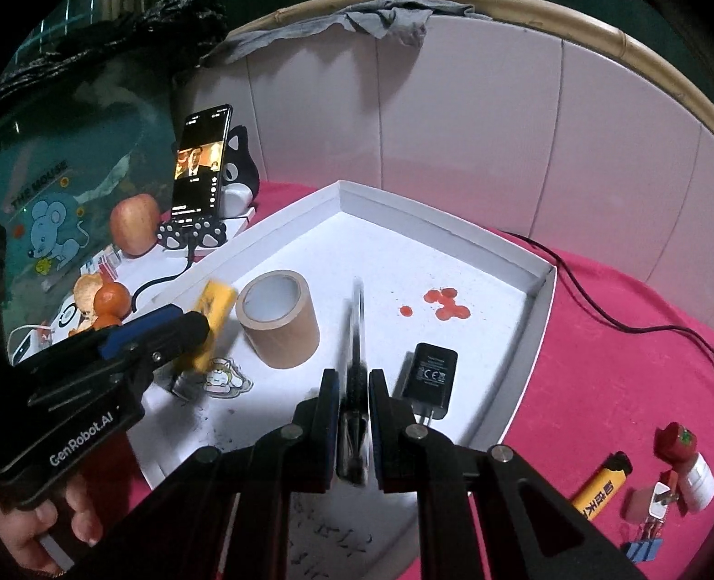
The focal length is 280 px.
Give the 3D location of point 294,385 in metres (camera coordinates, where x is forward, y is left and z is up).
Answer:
(0.179, 0.042, -0.064)

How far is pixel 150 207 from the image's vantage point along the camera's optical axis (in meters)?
0.293

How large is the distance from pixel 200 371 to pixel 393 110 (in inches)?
12.24

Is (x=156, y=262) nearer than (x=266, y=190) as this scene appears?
Yes

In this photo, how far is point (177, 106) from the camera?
13.97 inches

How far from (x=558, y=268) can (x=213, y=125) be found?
427 mm

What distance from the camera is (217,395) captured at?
0.551ft

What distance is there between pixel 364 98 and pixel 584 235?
0.989 feet

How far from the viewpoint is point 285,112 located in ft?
1.052

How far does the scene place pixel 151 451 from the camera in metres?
0.119

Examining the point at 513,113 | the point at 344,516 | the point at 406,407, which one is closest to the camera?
the point at 406,407

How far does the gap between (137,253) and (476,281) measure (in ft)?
1.364

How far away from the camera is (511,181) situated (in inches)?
10.28

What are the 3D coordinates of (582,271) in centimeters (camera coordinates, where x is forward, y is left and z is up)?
(24.6, -25.9, 2.5)

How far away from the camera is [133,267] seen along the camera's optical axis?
290 millimetres

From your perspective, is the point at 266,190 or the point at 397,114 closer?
the point at 397,114

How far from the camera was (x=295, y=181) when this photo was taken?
1.301 feet

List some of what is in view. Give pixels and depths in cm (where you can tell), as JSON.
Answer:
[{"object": "white tray", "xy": [536, 315], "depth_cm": 19.0}, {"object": "yellow lighter", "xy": [602, 486]}, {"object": "blue binder clip", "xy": [643, 545]}, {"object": "red-clothed table", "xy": [629, 383]}, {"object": "black charger plug", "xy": [429, 374], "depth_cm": 15.9}, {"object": "dark pen", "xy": [356, 342]}]
